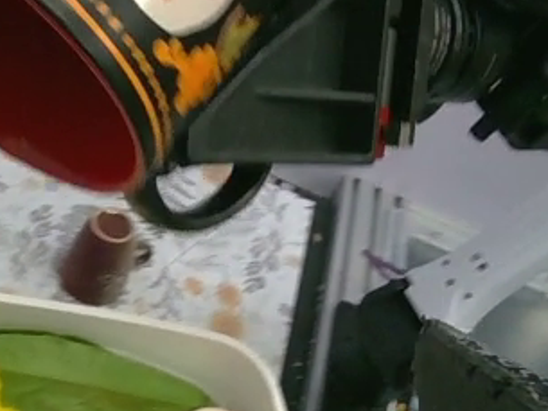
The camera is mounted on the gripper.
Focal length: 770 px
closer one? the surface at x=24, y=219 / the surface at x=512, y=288 surface at x=512, y=288
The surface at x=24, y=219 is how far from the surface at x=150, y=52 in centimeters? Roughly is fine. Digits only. 63
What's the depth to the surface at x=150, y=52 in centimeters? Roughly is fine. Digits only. 18
